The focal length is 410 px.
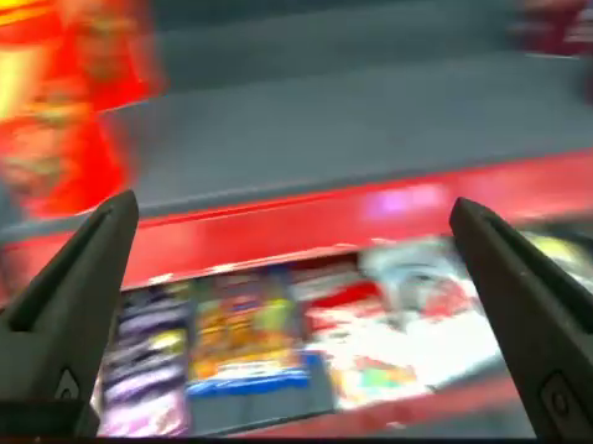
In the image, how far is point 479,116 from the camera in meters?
0.295

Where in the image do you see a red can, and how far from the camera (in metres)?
(43, 99), 0.184 metres

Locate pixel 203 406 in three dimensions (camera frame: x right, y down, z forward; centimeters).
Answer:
(-12.4, 24.7, 53.2)

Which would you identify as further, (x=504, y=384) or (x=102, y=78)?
(x=504, y=384)

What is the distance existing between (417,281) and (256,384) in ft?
0.924

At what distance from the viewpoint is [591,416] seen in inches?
3.05

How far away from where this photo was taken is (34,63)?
17.5 centimetres

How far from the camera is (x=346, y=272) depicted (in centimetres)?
65.9

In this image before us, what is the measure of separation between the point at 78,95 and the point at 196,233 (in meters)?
0.093

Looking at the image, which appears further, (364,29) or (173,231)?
(364,29)

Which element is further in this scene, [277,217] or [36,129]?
[277,217]

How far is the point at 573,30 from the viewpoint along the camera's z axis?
366mm

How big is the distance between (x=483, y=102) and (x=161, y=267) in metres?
0.255

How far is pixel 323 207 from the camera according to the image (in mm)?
243

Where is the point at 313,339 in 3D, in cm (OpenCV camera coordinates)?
(2.3, 17.0, 58.6)

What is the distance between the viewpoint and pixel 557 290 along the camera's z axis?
0.315 feet

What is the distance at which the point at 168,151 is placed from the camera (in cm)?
26.9

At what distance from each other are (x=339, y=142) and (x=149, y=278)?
0.149 metres
